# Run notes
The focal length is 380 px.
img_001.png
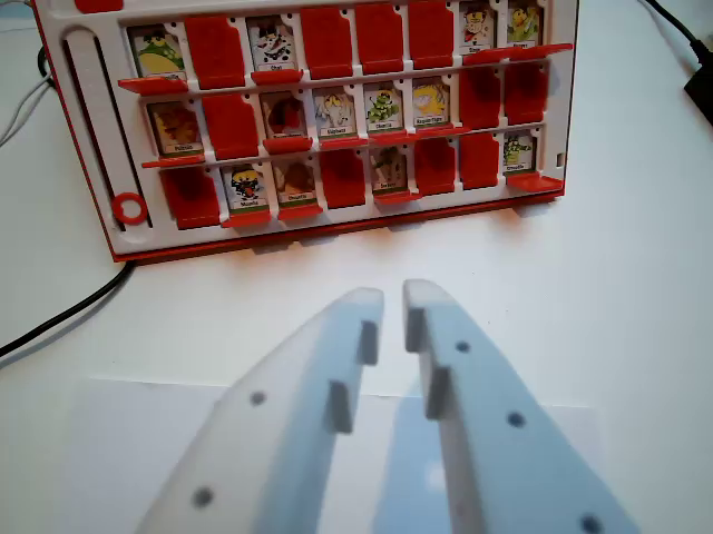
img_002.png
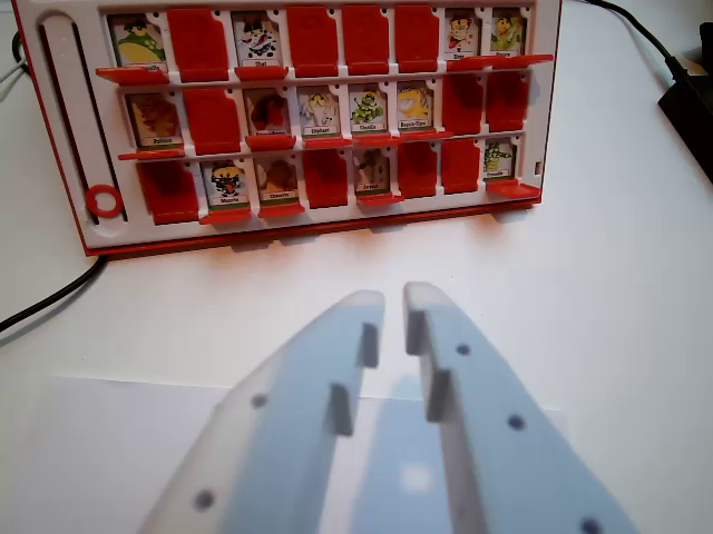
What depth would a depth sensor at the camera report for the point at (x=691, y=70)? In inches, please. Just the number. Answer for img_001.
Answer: 14.1
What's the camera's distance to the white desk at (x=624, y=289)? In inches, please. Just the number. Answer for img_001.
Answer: 10.1
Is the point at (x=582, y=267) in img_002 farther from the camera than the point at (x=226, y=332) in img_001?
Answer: Yes
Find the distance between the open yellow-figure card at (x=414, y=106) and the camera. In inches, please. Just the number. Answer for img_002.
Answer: 9.9
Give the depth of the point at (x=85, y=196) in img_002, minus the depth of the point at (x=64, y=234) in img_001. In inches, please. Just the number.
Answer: -1.4
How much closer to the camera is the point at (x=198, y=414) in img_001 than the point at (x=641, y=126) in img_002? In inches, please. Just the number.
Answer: 5.3
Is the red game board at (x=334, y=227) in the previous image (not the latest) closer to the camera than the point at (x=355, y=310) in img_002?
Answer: No
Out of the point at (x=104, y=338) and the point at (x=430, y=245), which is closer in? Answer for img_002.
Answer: point at (x=104, y=338)
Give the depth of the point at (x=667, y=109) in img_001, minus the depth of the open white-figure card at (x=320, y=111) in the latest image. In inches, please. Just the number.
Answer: 3.6
